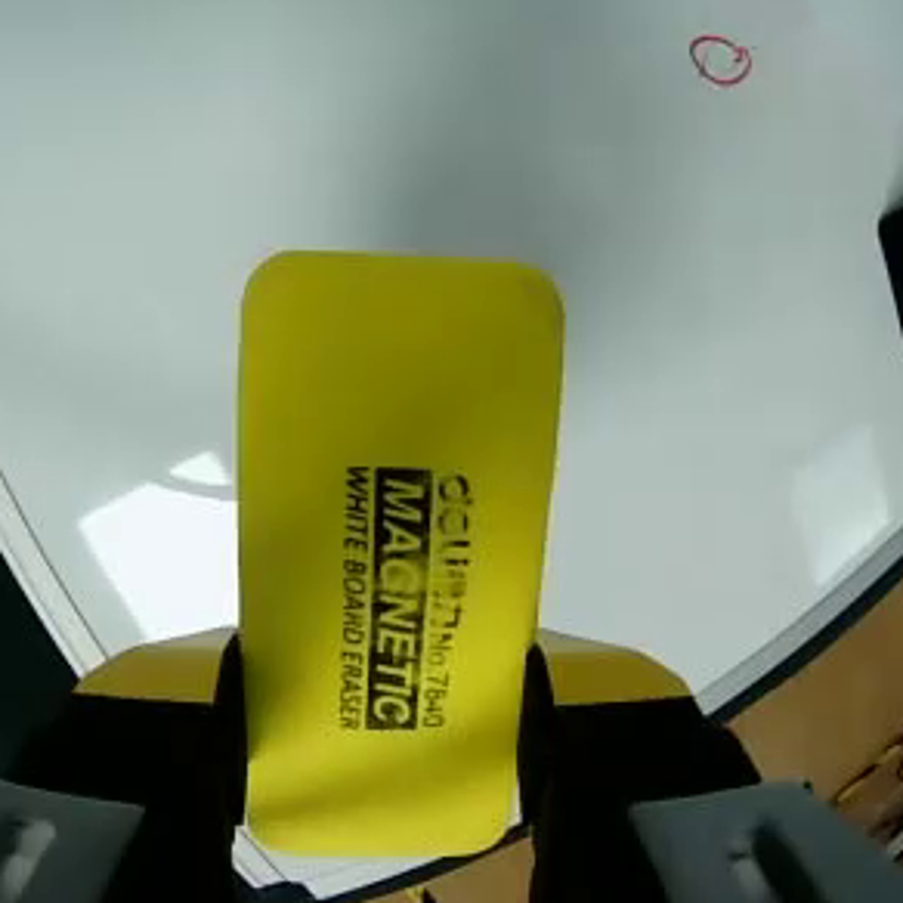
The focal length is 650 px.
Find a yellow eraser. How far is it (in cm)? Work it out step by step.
Position in the image: (400, 375)
Edges: (238, 550), (538, 563)
Size in the image = sqrt((538 - 238)**2 + (563 - 550)**2) = 300 px
True size ~ 4.6 cm
Depth = focal length * true size / size in the image = 650 * 4.6 / 300 = 10.0 cm
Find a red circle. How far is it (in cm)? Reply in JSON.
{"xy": [709, 41], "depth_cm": 23.6}
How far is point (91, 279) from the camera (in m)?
0.218
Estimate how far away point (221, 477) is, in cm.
22.5
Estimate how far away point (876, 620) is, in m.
1.157
